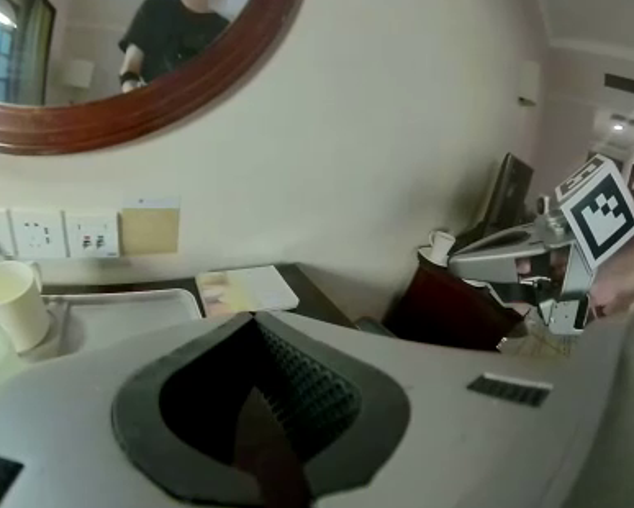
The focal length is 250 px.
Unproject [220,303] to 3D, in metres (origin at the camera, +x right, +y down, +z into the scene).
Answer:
(-0.162, 0.092, 0.415)

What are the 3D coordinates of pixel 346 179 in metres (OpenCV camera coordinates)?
(0.077, -0.181, 0.603)

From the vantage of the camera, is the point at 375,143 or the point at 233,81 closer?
the point at 233,81

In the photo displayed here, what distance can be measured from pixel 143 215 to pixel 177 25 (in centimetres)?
31.7

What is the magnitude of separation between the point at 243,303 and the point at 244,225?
0.520ft

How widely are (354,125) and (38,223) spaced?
664 millimetres

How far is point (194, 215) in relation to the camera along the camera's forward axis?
408 millimetres

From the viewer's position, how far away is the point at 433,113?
0.719 meters

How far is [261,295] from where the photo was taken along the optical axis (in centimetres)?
46.7

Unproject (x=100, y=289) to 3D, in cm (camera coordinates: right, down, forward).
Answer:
(-37.6, 8.8, 34.6)

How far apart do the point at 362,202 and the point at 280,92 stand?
0.388 metres

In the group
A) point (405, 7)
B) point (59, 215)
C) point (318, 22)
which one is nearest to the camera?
point (59, 215)

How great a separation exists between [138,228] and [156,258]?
72mm

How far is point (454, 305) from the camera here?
3.225 ft

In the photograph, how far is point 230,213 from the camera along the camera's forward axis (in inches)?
17.83

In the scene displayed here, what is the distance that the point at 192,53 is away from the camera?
9.70 inches

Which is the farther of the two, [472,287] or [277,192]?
[472,287]

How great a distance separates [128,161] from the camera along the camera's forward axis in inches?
11.34

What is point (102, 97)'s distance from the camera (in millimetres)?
204

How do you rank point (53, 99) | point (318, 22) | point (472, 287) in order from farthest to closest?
point (472, 287)
point (318, 22)
point (53, 99)

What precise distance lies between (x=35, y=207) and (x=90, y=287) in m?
0.177

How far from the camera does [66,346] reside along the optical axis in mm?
225

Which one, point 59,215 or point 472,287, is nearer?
point 59,215
